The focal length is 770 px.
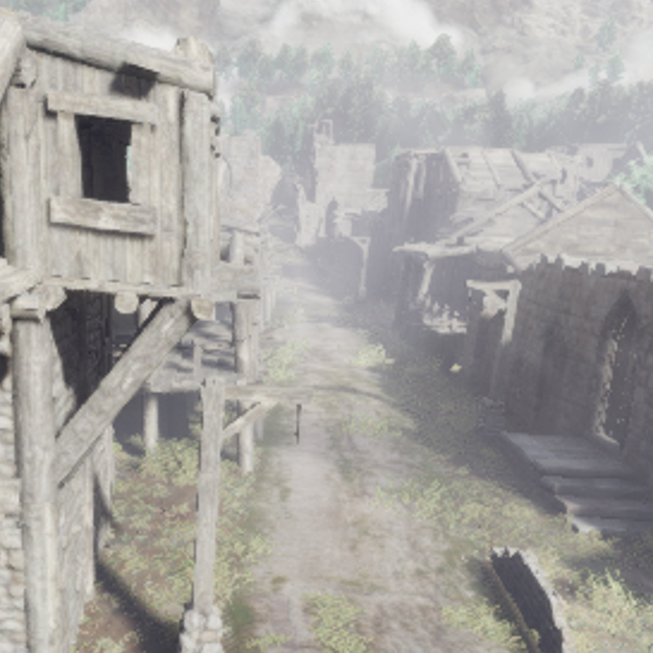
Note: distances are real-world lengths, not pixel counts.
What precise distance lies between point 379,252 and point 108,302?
162 feet

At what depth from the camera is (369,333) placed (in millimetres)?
42346

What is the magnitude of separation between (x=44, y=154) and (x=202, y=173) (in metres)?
1.97

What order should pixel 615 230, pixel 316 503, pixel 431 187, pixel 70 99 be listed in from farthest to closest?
pixel 431 187, pixel 615 230, pixel 316 503, pixel 70 99

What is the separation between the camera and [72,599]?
11.5 metres

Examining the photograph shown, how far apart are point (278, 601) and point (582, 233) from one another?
2712 cm

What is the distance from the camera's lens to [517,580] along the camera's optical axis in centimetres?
1438

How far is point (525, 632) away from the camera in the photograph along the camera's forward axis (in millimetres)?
13429

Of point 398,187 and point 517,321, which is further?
point 398,187

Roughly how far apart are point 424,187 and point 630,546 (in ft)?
154

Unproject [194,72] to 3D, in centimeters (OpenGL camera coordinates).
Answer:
(-164, 298, -950)

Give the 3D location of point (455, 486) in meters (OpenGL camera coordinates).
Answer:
(3.16, -4.14, -19.74)

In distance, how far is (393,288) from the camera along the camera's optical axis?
58069 mm

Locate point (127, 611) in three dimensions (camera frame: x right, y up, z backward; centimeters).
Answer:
(-349, -500, -1257)

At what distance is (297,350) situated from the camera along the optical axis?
3584cm

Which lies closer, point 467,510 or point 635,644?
point 635,644

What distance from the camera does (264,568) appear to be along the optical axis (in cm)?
1429

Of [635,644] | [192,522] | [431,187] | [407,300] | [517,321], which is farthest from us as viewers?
[431,187]

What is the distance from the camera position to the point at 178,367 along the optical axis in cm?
1992

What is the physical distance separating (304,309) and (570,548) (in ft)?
119

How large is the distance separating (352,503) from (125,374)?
9.08m

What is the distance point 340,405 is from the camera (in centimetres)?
2612

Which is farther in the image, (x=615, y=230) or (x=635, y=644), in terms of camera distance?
(x=615, y=230)
